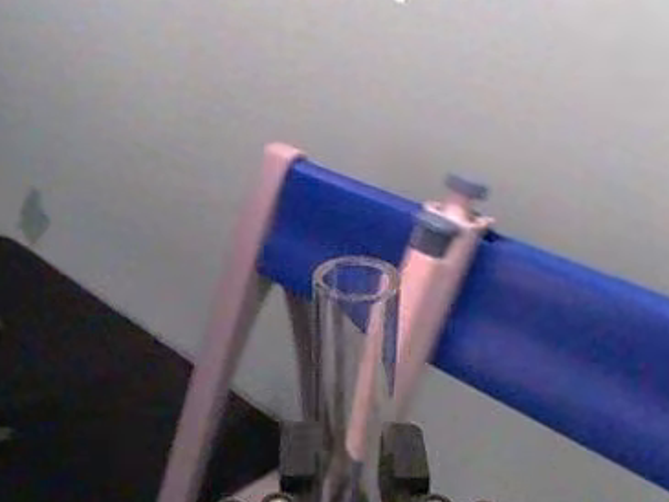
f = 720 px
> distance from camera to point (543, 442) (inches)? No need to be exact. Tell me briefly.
The camera sees point (543, 442) at a depth of 18 in.
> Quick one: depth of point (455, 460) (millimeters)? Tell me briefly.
Along the camera's viewing axis, point (455, 460) is 505 mm out.
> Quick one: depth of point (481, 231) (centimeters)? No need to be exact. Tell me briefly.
Point (481, 231) is at a depth of 32 cm.
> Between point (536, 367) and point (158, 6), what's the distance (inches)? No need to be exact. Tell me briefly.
The segment joining point (536, 367) and point (158, 6) has a length of 18 in.
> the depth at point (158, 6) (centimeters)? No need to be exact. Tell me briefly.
Point (158, 6) appears at a camera distance of 60 cm.
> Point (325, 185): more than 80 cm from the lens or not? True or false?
false
